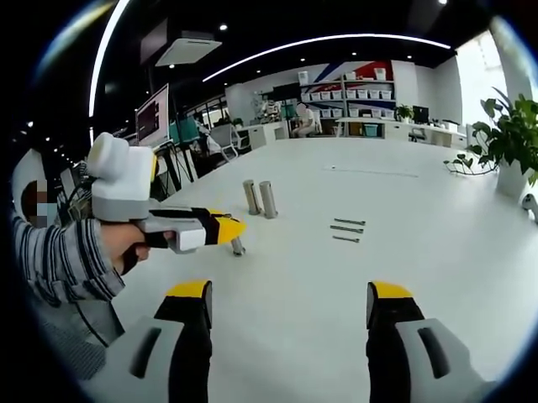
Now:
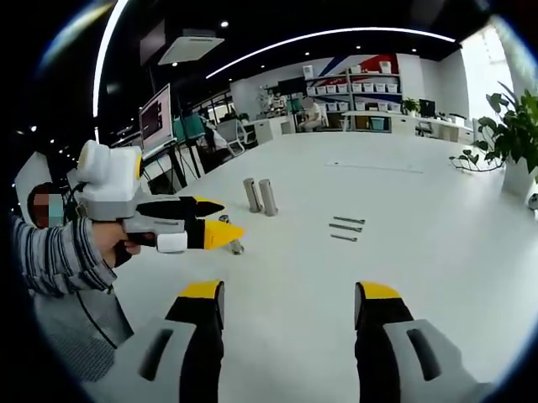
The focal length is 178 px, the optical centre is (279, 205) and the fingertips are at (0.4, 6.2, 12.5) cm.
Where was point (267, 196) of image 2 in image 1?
[267, 199]
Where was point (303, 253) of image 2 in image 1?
[307, 253]
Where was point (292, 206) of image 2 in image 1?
[292, 209]
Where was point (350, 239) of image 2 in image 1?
[353, 240]
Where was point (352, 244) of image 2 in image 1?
[354, 245]
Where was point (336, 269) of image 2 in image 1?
[342, 270]
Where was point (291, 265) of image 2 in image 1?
[296, 266]
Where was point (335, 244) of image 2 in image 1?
[337, 245]
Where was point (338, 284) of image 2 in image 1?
[341, 285]
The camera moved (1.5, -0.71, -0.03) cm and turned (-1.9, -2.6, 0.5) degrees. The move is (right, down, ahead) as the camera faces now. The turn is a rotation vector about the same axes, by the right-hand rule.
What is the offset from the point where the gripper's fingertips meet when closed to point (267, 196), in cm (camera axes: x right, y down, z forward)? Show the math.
Same point in image 1: (267, 199)
Lens distortion: small
Corrected for the turn = (267, 199) rotated by (1.9, 2.6, -0.5) degrees = (275, 193)
Parallax in x = 275 - 267 = 8 px, too small to triangulate
Depth by eye: about 30.3 cm
Right of the camera = (x - centre x) * depth / focal length = (267 - 279) * 30.3 / 178 = -2.0 cm
Down from the camera = (y - centre y) * depth / focal length = (196 - 205) * 30.3 / 178 = -1.5 cm
Offset = (right, down, depth) - fingertips = (-2.0, -1.5, 30.3) - (0.4, 6.2, 12.5) = (-2.4, -7.7, 17.8) cm
If I closed now, would that point be between the fingertips? no
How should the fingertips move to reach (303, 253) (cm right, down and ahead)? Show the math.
Same point in image 1: (307, 253)
Lens distortion: small
Corrected for the turn = (307, 253) rotated by (1.9, 2.6, -0.5) degrees = (315, 247)
Parallax in x = 315 - 303 = 12 px
Pixels from centre = 315 - 279 = 36 px
Depth = (focal length * move right - pixels from centre * move ahead) / parallax = (178 * 1.5 - 36 * (-0.03)) / 12 = (267 - (-1.08)) / 12 = 268.08 / 12 = 22.3 cm
Right of the camera: about 3.0 cm
Down from the camera: about 6.2 cm
Offset = (right, down, depth) - fingertips = (3.0, 6.2, 22.3) - (0.4, 6.2, 12.5) = (2.6, 0.0, 9.8) cm
If I closed now, would that point be between the fingertips? no
